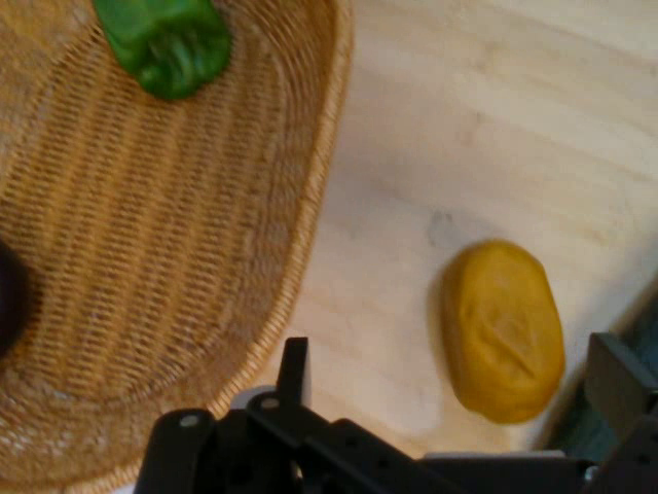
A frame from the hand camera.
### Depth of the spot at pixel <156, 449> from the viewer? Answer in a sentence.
Looking through the camera, the spot at pixel <156, 449> is about 11.1 cm away.

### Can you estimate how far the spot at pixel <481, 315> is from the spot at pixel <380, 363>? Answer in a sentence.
The distance separating the spot at pixel <380, 363> and the spot at pixel <481, 315> is roughly 7.4 cm.

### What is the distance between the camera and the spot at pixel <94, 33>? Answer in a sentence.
The depth at the spot at pixel <94, 33> is 41.8 cm.

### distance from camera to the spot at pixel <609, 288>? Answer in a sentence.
In camera coordinates, the spot at pixel <609, 288> has a depth of 33.7 cm.

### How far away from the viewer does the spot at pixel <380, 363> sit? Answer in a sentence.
The photo places the spot at pixel <380, 363> at a depth of 34.1 cm.

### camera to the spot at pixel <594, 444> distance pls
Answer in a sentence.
The camera sees the spot at pixel <594, 444> at a depth of 29.5 cm.

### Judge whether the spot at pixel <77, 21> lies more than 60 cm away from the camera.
no

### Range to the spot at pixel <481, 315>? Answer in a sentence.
The z-distance from the camera to the spot at pixel <481, 315> is 28.9 cm.

